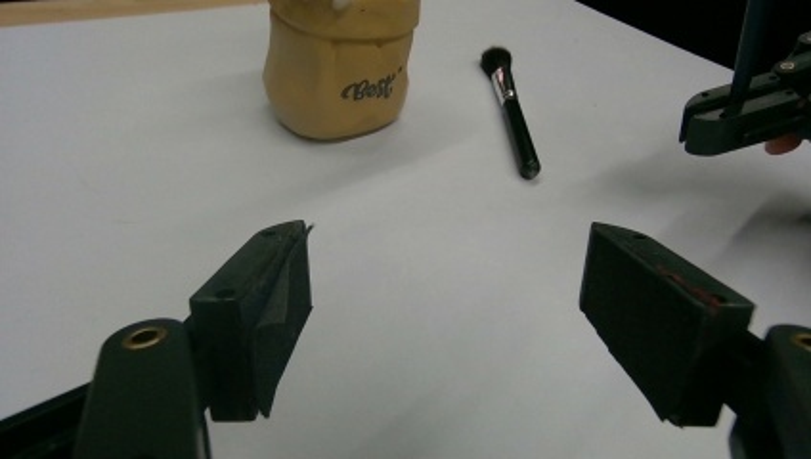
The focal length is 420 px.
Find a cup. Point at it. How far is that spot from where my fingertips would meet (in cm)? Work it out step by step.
Where the fingertips would meet: at (441, 257), depth ≈ 11.4 cm
Cup: at (341, 77), depth ≈ 21.0 cm
Ahead = object depth - fingertip depth = 21.0 - 11.4 = 9.6 cm
Right of the fingertips ≈ -4.2 cm
Down from the fingertips ≈ -8.5 cm
Total distance = sqrt(ahead^2 + right^2 + down^2) = sqrt(9.6^2 + (-4.2)^2 + (-8.5)^2) = 13.5 cm
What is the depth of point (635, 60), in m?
0.415
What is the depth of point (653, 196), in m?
0.255
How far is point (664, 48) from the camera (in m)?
0.456
